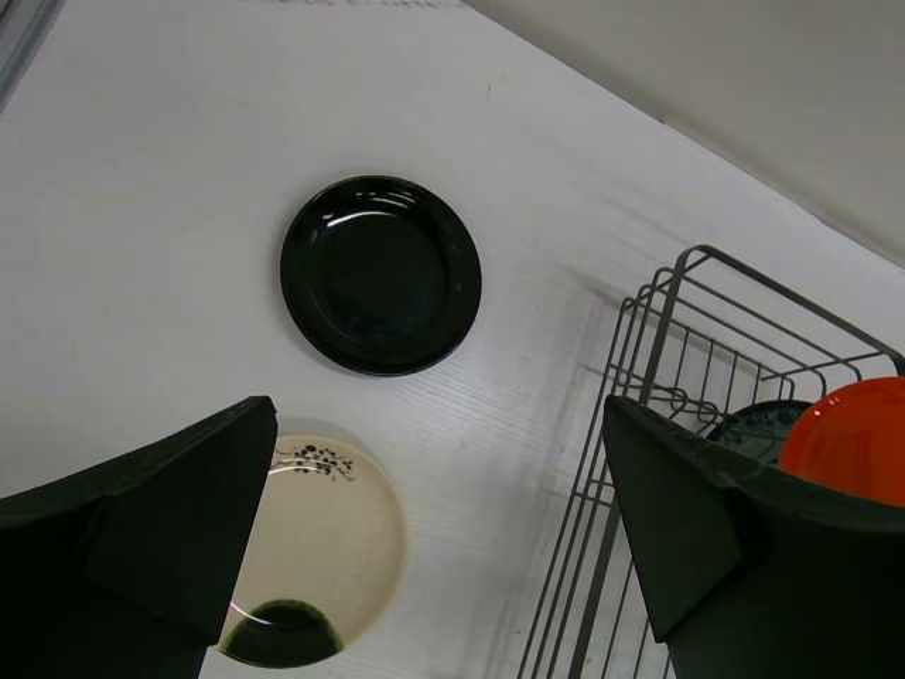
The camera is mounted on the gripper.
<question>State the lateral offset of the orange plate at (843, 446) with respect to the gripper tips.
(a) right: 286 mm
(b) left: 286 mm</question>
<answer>a</answer>
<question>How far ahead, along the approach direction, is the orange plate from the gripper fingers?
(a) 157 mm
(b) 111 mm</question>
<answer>b</answer>
